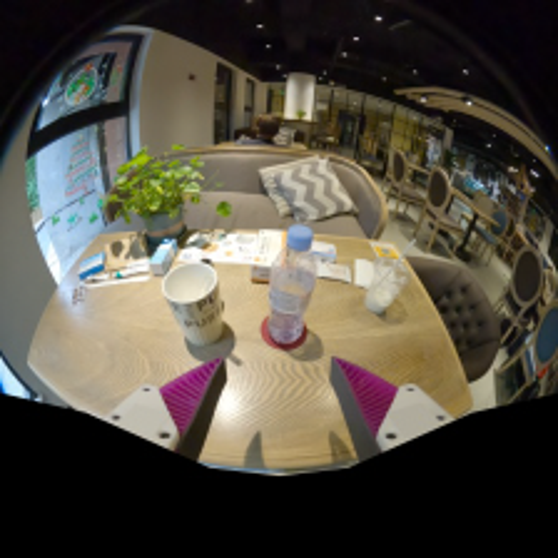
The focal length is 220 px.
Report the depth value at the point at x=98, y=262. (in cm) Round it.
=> 47 cm.
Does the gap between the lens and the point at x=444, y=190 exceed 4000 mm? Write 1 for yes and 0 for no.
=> 0
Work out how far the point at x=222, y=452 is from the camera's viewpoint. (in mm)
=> 231 mm.
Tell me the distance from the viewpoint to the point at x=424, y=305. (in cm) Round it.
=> 49 cm.
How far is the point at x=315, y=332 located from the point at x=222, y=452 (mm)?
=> 281 mm.
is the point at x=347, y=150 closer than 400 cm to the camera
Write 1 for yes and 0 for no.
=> 0
